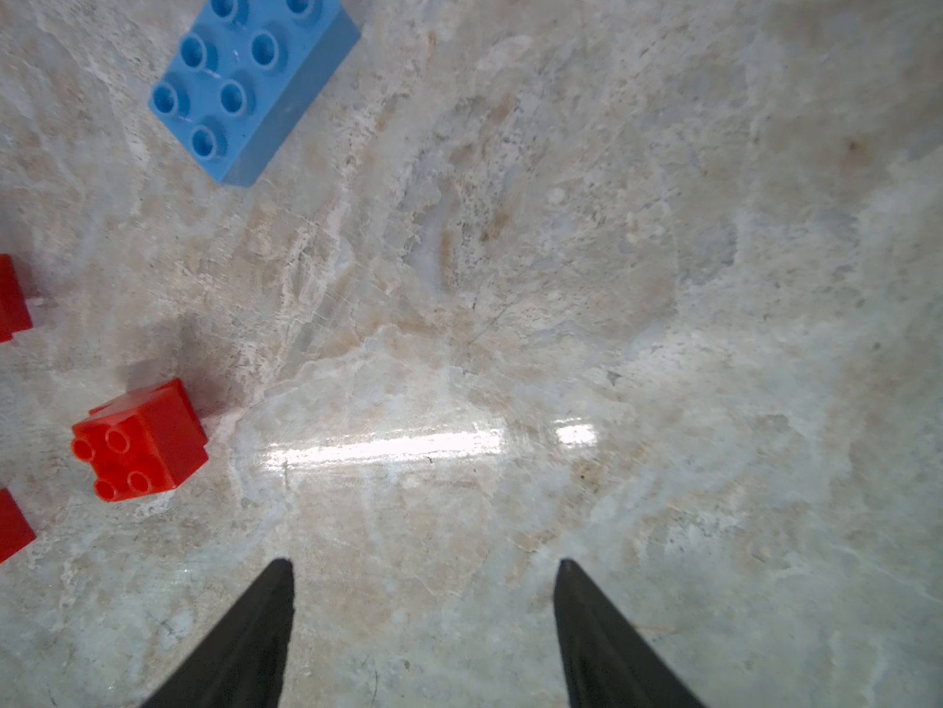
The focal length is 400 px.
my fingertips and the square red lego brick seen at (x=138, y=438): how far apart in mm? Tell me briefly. roughly 117 mm
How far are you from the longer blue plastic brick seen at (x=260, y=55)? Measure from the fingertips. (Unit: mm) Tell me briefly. Close to 144 mm.
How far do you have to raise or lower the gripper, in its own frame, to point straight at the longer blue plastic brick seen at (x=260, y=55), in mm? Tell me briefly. Shift 109 mm up.
